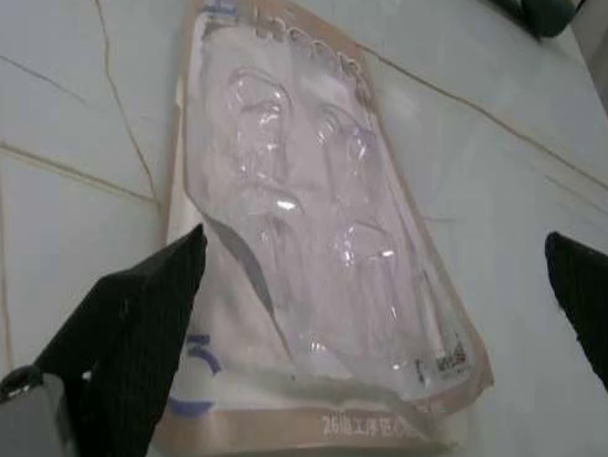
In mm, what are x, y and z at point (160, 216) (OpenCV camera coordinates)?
(-44, -3, 128)

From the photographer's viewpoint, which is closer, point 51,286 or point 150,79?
point 51,286

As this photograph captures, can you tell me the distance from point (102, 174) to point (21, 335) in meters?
0.044

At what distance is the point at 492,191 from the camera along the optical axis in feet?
0.672

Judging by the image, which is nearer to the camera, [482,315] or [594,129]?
[482,315]

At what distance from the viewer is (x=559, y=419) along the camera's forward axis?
0.454 ft

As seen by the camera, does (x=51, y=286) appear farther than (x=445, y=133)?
No

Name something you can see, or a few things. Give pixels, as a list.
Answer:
- clear flat plastic package (312,260)

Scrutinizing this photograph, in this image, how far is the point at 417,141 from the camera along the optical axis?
0.666 ft

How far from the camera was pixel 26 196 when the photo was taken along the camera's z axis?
0.115 meters

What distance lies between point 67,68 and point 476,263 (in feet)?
0.552

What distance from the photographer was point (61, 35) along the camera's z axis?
153mm

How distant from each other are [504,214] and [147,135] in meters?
0.167

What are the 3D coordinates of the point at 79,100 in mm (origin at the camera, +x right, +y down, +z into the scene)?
(-75, -32, 140)

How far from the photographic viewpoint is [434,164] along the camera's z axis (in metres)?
0.198

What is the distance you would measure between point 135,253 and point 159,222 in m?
0.011

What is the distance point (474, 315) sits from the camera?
0.155 m

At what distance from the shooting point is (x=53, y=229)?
0.113 meters
